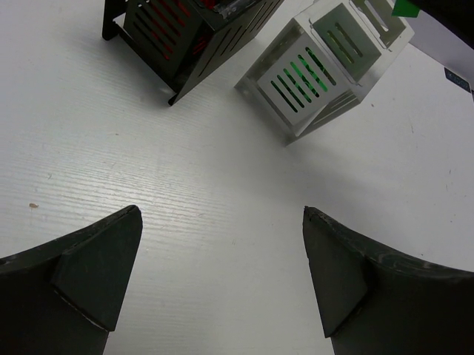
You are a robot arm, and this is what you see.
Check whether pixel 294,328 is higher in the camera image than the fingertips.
no
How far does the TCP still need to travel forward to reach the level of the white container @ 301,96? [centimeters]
roughly 21.3 centimeters
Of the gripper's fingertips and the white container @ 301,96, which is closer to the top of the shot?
the white container @ 301,96
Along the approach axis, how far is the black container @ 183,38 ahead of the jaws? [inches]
roughly 7.4 inches
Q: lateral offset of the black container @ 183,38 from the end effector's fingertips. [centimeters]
left 4.0 centimeters
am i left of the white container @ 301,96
yes
